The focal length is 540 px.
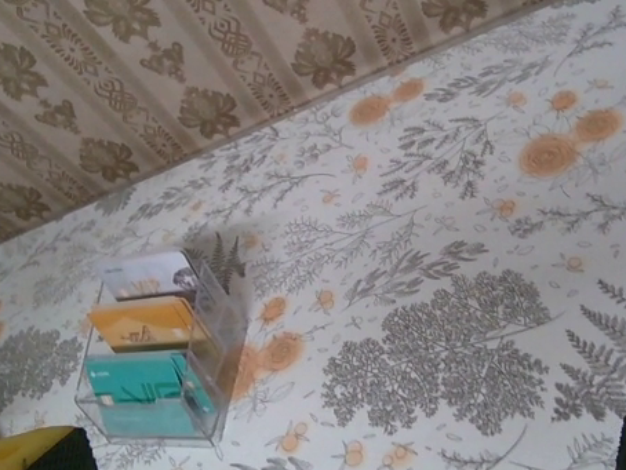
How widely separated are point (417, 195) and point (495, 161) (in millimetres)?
65

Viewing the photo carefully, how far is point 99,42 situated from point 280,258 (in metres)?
0.281

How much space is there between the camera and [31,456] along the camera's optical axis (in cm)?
8.1

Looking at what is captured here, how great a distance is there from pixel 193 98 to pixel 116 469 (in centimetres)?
36.4

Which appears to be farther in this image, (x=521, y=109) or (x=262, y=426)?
(x=521, y=109)

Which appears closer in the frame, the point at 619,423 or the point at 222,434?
the point at 619,423

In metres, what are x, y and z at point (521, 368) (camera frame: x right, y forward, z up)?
(0.123, 0.306, -0.078)

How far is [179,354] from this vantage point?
0.366 meters

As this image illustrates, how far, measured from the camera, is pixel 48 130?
1.987 feet

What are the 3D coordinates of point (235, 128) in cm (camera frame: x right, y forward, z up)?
(-8.7, 61.4, 11.9)

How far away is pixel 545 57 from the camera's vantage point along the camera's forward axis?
1.437ft

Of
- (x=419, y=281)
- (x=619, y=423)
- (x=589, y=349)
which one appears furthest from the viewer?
(x=419, y=281)

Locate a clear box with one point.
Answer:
(219,325)

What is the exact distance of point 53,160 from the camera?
25.13 inches

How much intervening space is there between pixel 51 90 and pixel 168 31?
0.477 feet

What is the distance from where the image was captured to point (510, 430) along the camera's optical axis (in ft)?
0.953

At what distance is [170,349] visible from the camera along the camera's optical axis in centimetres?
40.8

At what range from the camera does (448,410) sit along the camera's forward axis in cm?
31.4
